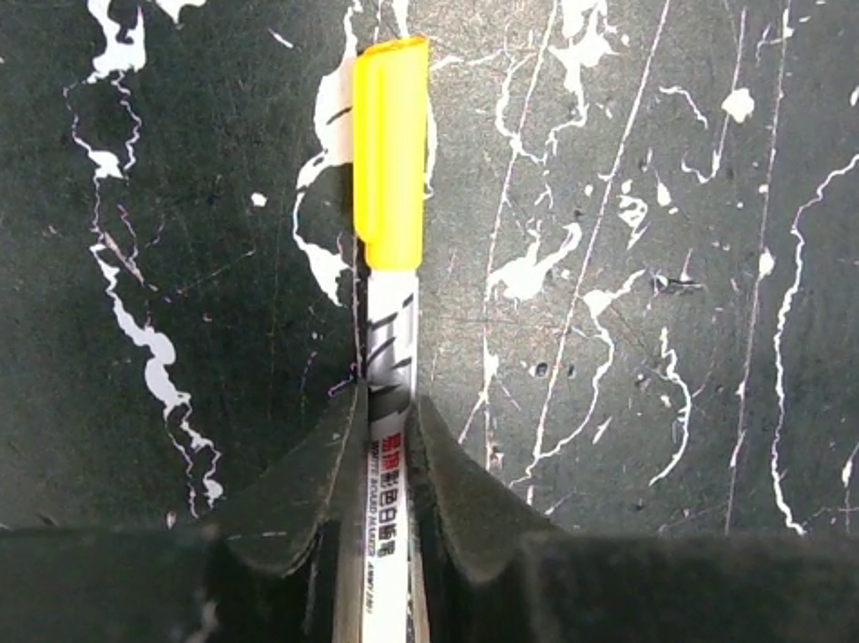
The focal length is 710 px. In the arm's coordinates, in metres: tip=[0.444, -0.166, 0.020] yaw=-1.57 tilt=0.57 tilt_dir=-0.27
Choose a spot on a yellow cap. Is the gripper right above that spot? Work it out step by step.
Yellow cap: at (392, 154)
Going straight down, the gripper lands at: (386, 402)
Offset right in the image ~ 0.000 m
Offset up in the image ~ 0.051 m
Image right, in the arm's axes = (cos(yaw), sin(yaw)) = (cos(-1.57), sin(-1.57)) = (0.001, -1.000)
Image up, in the arm's axes = (-sin(yaw), cos(yaw)) = (1.000, 0.001)
Move = offset right * image right + offset up * image up = 0.000 * (0.001, -1.000) + 0.051 * (1.000, 0.001) = (0.051, 0.000) m
New position = tip + move = (0.444, -0.166) + (0.051, 0.000) = (0.495, -0.166) m
Distance to move = sqrt(0.051**2 + 0.000**2) = 0.051 m
Lined up (within 0.02 m)? 0.051 >= 0.02, so no
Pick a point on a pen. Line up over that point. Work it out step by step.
Pen: at (388, 348)
Going straight down, the gripper lands at: (386, 402)
Offset right in the image ~ 0.000 m
Offset up in the image ~ 0.014 m
Image right, in the arm's axes = (cos(yaw), sin(yaw)) = (cos(-1.57), sin(-1.57)) = (0.001, -1.000)
Image up, in the arm's axes = (-sin(yaw), cos(yaw)) = (1.000, 0.001)
Move = offset right * image right + offset up * image up = 0.000 * (0.001, -1.000) + 0.014 * (1.000, 0.001) = (0.014, 0.000) m
New position = tip + move = (0.444, -0.166) + (0.014, 0.000) = (0.458, -0.166) m
Distance to move = sqrt(0.014**2 + 0.000**2) = 0.014 m
Lined up to begin with (within 0.02 m)? 0.014 < 0.02, so yes
